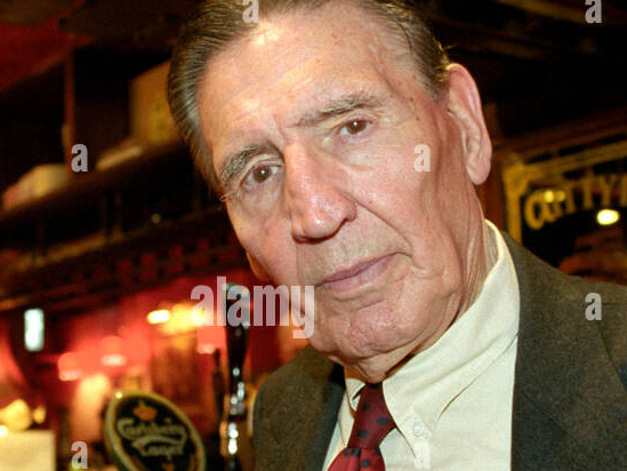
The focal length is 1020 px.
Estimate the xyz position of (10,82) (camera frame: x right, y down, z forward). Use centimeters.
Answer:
(-174, -87, 595)

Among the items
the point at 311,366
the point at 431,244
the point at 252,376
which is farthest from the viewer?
the point at 252,376

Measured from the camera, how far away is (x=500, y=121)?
3.91m

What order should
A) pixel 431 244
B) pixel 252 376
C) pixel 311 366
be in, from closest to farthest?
pixel 431 244, pixel 311 366, pixel 252 376

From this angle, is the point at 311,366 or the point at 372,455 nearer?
the point at 372,455

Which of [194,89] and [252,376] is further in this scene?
[252,376]

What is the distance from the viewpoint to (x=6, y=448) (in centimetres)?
527

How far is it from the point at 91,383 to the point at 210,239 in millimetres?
1873

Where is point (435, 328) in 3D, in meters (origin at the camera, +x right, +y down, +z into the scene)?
(0.15, 0.12, 1.31)

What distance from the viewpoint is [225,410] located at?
2.93 metres

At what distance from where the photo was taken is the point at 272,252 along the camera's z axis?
1374mm

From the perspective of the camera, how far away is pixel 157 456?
241 centimetres

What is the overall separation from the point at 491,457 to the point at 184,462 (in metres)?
1.33

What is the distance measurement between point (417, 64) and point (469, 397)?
0.44 metres

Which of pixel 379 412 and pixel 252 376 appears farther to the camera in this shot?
pixel 252 376

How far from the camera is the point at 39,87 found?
5.88m

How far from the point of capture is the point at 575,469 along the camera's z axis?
1.17 metres

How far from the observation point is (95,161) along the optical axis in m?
5.31

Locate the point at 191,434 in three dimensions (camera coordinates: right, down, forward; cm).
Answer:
(-31, 50, 255)

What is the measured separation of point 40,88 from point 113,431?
390cm

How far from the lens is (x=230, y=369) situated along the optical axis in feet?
9.18

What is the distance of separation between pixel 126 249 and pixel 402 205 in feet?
13.7

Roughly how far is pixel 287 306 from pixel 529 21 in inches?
79.8
